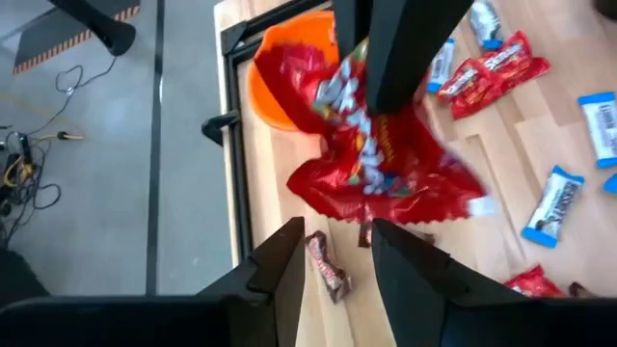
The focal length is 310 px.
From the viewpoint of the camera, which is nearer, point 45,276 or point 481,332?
point 481,332

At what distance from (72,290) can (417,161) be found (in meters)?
2.358

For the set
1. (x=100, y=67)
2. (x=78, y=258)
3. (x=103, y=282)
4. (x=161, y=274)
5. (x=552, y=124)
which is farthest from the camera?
(x=100, y=67)

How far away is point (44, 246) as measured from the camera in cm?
204.0

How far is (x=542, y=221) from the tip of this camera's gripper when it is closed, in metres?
0.361

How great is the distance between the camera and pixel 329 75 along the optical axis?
0.301 ft

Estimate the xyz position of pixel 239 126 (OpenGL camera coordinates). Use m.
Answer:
(-0.129, 0.090, -0.564)

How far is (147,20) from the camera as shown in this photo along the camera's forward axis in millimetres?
2341

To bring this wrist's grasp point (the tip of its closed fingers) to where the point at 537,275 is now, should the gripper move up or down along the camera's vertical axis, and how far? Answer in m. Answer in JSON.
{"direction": "down", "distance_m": 0.092}

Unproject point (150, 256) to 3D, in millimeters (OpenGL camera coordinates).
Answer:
(-860, -430, -1664)

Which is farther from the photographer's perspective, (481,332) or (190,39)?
(190,39)

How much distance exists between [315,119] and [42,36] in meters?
3.965

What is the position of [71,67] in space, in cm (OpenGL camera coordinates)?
(-198.7, 90.2, -256.3)

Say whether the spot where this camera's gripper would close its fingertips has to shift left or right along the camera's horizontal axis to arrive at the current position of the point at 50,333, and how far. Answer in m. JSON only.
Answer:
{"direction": "left", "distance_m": 0.040}

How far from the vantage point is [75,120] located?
231.8 cm

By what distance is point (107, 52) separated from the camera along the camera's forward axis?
2419mm

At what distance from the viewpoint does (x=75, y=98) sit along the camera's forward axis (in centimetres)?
240.2

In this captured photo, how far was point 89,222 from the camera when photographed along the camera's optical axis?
1.940m

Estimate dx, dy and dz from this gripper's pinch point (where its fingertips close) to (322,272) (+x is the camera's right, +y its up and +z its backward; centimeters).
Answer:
(0.5, -11.1, -31.4)

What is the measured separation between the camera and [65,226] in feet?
6.630

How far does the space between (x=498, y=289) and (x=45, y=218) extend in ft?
9.132

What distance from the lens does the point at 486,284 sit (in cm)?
6.2

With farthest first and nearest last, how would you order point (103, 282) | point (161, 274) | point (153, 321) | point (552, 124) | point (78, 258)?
point (78, 258) → point (103, 282) → point (161, 274) → point (552, 124) → point (153, 321)

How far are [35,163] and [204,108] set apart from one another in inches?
63.21

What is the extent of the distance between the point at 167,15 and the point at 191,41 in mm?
431

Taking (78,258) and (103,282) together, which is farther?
(78,258)

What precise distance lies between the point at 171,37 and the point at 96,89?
731 mm
